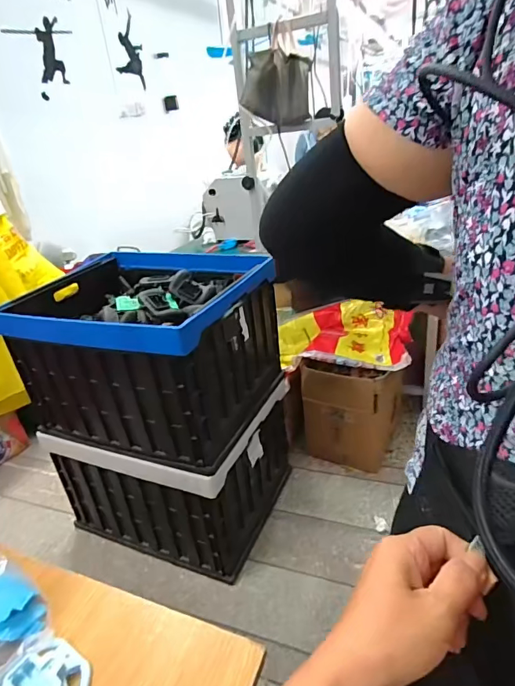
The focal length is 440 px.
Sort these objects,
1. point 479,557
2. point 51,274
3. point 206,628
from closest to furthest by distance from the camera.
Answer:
point 479,557 < point 206,628 < point 51,274

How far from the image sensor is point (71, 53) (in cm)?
222.4

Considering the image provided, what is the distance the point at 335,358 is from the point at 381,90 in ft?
3.886

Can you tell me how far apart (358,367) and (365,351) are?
101 mm

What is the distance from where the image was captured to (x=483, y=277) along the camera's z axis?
275mm

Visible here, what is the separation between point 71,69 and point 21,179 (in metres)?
0.663

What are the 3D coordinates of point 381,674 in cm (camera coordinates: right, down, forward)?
(6.2, 16.6, 21.8)

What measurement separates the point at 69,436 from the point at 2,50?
5.841 feet

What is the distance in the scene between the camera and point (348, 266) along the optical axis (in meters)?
0.498

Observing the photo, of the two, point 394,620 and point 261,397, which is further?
point 261,397

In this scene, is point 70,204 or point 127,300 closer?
point 127,300

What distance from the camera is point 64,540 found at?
1439mm

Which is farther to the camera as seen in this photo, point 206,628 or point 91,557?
point 91,557

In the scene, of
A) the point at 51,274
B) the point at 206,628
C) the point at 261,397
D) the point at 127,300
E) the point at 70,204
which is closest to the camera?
the point at 206,628

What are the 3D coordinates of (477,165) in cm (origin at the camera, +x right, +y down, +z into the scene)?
(13.8, -11.1, 27.4)

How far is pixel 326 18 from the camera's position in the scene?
1279mm

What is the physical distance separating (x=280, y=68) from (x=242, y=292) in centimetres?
74.4

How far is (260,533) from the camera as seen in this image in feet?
4.591

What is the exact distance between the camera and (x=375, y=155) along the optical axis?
13.62 inches

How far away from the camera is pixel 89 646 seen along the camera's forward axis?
471 mm

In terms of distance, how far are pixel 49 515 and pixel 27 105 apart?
1.847 m

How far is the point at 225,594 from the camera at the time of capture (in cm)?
122.3

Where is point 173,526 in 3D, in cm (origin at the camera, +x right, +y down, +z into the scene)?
(-24.3, 52.9, 125.8)
